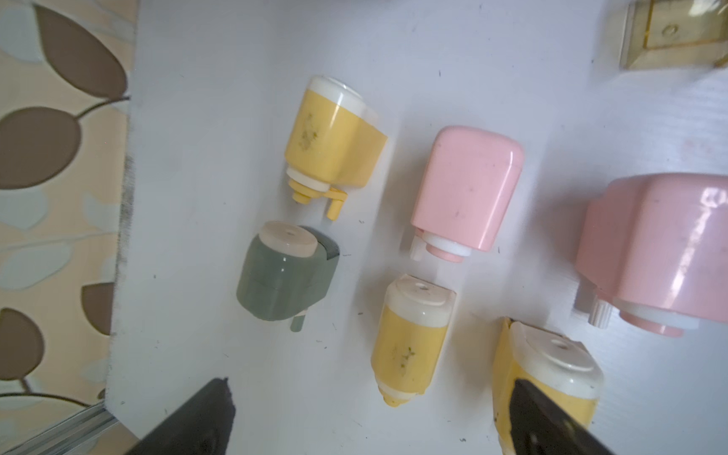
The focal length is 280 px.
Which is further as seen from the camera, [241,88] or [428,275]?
[241,88]

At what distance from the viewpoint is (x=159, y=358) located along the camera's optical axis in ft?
1.360

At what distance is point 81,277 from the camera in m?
0.427

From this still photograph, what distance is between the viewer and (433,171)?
17.1 cm

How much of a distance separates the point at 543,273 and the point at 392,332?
131 millimetres

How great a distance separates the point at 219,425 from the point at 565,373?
16.5 cm

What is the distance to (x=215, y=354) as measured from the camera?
369 millimetres

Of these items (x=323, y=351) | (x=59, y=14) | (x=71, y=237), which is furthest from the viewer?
(x=71, y=237)

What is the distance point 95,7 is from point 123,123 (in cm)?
12.8

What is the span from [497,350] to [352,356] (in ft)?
0.461

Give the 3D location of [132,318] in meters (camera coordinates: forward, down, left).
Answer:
(0.433, 0.131, 0.351)

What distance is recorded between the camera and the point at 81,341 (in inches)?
17.74

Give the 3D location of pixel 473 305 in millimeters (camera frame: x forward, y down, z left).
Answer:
(240, 64, -95)

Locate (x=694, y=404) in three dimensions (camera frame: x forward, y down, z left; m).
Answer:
(0.187, 0.116, -0.231)

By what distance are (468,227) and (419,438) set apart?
21.7 centimetres

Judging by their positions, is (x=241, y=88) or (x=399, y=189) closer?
(x=399, y=189)

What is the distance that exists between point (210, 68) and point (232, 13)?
6.1 cm

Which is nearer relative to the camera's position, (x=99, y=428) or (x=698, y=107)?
(x=698, y=107)

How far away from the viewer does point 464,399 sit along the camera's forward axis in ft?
0.814

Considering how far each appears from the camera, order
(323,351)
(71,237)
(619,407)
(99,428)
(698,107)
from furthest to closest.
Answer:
(99,428)
(71,237)
(323,351)
(619,407)
(698,107)

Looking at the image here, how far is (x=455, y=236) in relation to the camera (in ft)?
0.554

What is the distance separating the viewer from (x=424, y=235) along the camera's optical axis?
18.6 cm

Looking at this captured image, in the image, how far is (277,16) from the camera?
11.61 inches
